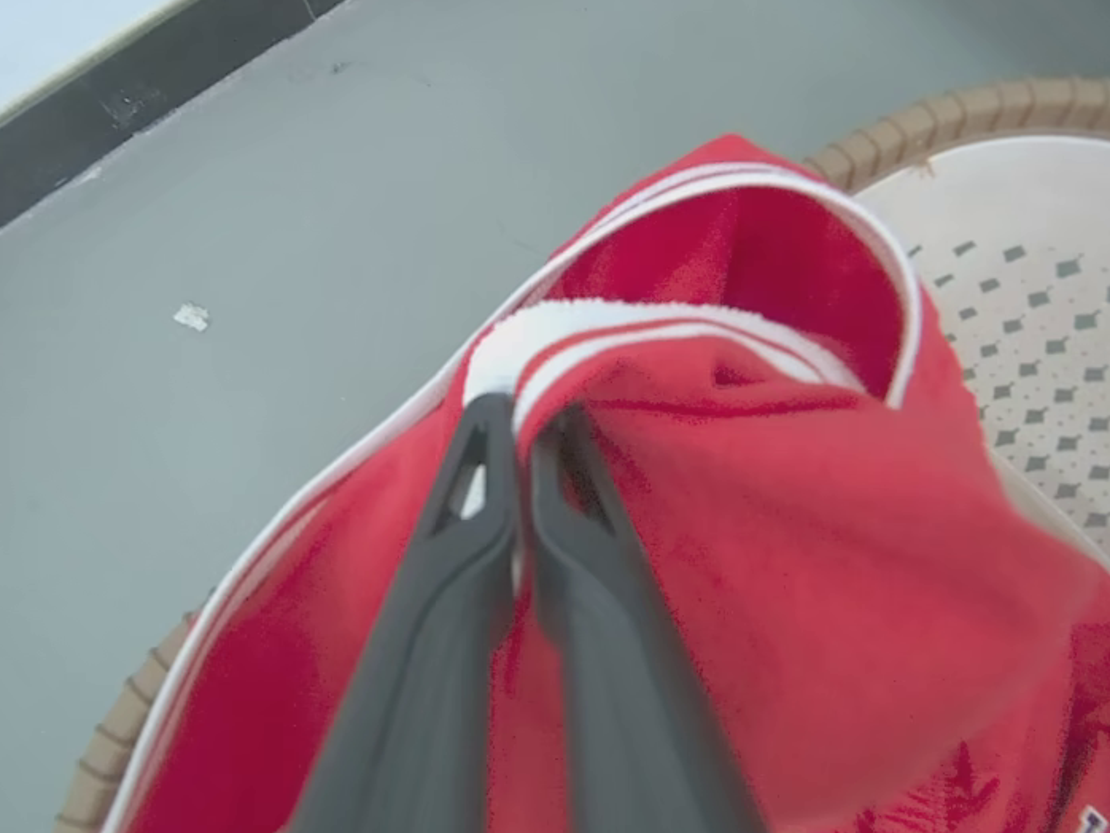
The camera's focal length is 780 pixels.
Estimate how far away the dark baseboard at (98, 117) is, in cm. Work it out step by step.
Real size ≈ 4.0 cm
Edges: (70, 75), (119, 147)
Size in pixels = √((119 - 70)² + (147 - 75)²) = 87 px
Distance from the camera = focal length · real size / size in pixels = 780 · 4.0 / 87 = 35.9 cm
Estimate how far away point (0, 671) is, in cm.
29.8
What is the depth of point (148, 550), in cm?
30.8
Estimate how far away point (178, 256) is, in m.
0.355
